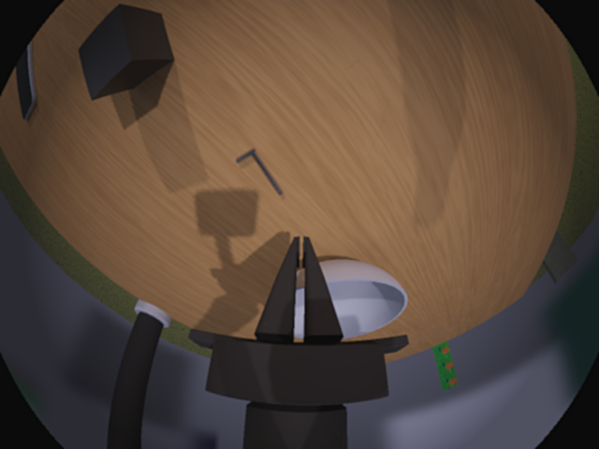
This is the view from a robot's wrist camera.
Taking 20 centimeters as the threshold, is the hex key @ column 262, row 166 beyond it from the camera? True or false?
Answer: False.
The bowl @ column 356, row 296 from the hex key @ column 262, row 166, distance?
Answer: About 19.6 centimeters.
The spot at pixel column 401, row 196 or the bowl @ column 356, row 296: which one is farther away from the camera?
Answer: The bowl @ column 356, row 296.
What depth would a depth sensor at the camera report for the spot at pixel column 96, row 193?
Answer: About 14.9 centimeters.
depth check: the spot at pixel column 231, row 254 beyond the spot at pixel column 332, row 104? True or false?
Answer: True.
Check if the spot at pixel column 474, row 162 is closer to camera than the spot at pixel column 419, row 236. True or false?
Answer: True.
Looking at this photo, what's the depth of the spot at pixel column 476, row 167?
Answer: About 12.9 centimeters.
